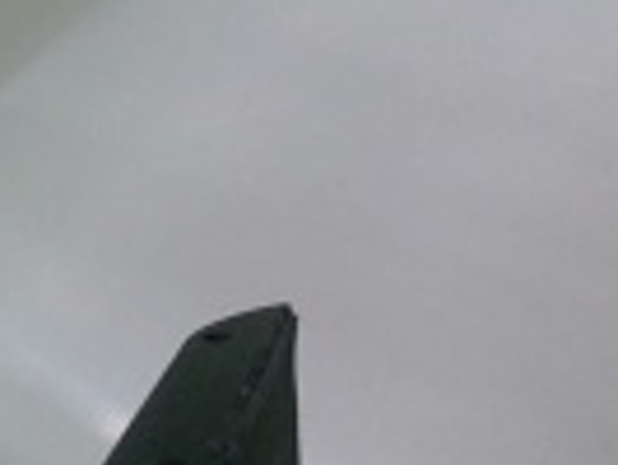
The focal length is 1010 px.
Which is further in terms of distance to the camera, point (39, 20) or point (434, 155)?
point (39, 20)

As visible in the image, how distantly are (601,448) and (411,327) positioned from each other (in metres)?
0.04

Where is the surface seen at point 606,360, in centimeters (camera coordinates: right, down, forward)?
(5.4, 2.3, 17.8)

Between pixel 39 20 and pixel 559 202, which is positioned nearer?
pixel 559 202

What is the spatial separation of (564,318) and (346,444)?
0.156ft

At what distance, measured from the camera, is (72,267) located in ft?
0.71

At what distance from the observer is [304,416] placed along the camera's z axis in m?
0.18

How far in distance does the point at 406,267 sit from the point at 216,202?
1.81 inches

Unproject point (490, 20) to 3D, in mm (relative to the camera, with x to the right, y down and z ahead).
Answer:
(44, -50, 244)

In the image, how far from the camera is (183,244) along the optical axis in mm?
215

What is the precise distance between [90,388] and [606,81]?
128 mm

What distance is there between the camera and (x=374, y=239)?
20.7 cm

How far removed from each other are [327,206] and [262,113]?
3.4 cm

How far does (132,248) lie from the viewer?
21.7 centimetres

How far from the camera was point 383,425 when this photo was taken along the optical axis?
0.18 m

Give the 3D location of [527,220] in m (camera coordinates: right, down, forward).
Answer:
(0.045, -0.002, 0.203)

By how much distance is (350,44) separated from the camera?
0.25 metres

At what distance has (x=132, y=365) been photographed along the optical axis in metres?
0.20

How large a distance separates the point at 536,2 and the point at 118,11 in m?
0.11

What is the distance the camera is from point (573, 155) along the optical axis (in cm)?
21.2
